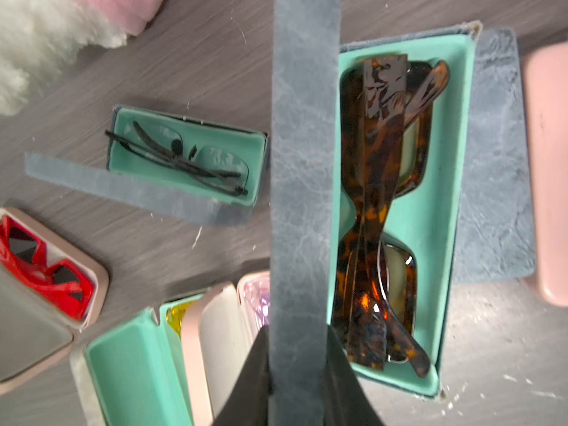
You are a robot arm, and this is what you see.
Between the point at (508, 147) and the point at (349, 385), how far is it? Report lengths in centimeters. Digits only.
17.8
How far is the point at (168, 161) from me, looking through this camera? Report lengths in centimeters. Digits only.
22.6
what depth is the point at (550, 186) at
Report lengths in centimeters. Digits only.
14.9
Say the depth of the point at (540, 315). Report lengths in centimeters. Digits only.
18.2
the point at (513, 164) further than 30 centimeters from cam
No.
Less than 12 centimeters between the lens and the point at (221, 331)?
No.
